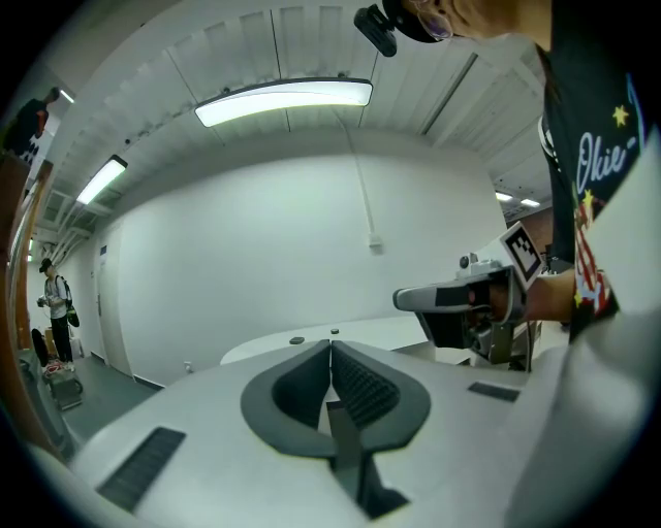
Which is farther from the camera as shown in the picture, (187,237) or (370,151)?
(370,151)

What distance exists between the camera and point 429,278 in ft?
3.965

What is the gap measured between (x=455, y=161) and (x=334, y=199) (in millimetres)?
1668

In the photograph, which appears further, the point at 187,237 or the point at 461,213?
the point at 461,213

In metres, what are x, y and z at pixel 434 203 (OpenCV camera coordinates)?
(0.996, -0.587, 1.289)

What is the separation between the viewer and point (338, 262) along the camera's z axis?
116.8 cm

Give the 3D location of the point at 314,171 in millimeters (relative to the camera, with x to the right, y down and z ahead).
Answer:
(-144, -809, 1236)

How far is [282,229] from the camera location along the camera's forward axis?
116.6cm

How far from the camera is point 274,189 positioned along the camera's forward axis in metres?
1.197

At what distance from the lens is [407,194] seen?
1.275 meters

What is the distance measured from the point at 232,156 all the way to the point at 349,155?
1150mm

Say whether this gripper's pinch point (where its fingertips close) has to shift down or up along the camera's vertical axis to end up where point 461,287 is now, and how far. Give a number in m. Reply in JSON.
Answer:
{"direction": "up", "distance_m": 0.030}

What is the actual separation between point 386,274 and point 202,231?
1.602 metres

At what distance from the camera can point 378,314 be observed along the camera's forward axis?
114.8cm

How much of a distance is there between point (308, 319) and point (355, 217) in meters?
0.877

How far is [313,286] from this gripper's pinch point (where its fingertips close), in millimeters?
1043

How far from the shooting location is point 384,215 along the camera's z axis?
1.236m

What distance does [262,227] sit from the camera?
115.9 centimetres

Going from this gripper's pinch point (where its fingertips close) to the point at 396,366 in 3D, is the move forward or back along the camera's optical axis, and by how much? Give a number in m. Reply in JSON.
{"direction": "back", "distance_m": 0.042}

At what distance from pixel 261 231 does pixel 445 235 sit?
1629 mm

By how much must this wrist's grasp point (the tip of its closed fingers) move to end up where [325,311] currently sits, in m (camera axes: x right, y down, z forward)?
(-0.046, 0.302, 1.015)

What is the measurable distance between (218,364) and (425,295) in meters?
1.596

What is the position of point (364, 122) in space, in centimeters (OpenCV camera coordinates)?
(34.9, -150.9, 129.1)

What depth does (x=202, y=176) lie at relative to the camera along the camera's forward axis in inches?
46.11
